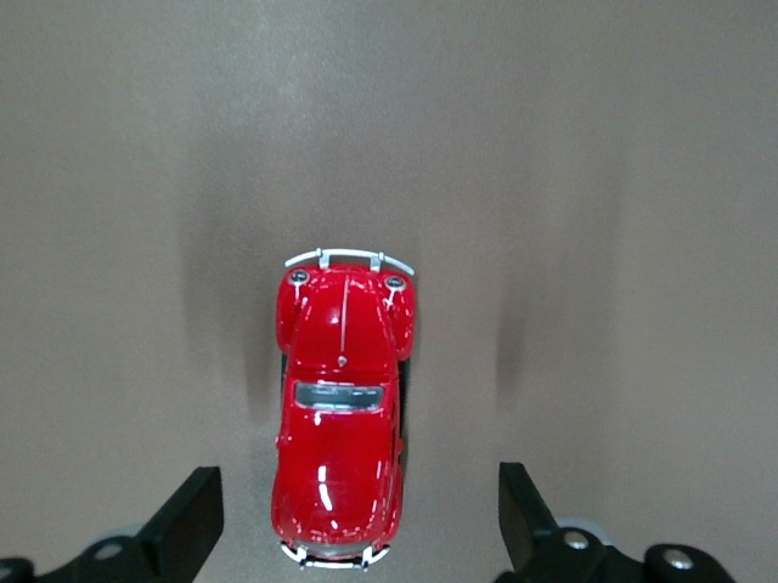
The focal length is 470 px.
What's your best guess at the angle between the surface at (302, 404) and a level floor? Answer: Approx. 16 degrees
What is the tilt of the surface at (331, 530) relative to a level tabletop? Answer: Approx. 6 degrees
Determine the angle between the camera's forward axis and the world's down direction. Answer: Approx. 8 degrees
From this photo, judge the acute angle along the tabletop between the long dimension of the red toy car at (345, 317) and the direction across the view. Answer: Approx. 89 degrees
